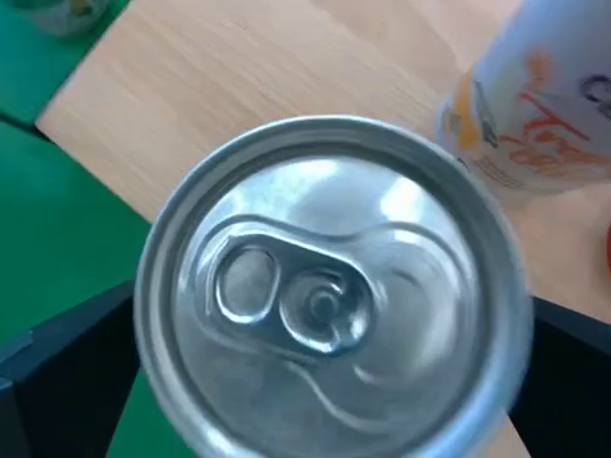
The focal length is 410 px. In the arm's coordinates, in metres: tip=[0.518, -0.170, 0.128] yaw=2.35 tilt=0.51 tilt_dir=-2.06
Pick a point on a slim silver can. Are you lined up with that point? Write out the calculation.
Slim silver can: pixel (334, 312)
Spot straight below the gripper: (316, 299)
Error right in the picture ≈ 0.005 m
Error up in the picture ≈ -0.002 m
Picture right, in the arm's axes = (cos(yaw), sin(yaw)) = (cos(2.35), sin(2.35)) = (-0.703, 0.711)
Picture up, in the arm's axes = (-sin(yaw), cos(yaw)) = (-0.711, -0.703)
Move = error right × picture right + error up × picture up = 0.005 × (-0.703, 0.711) + (-0.002) × (-0.711, -0.703) = (-0.002, 0.005) m
Goal = tip + move = (0.518, -0.170) + (-0.002, 0.005) = (0.516, -0.165) m
Distance to move = √((-0.002)² + 0.005²) = 0.005 m
Lined up (within 0.02 m)? 0.005 < 0.02, so yes
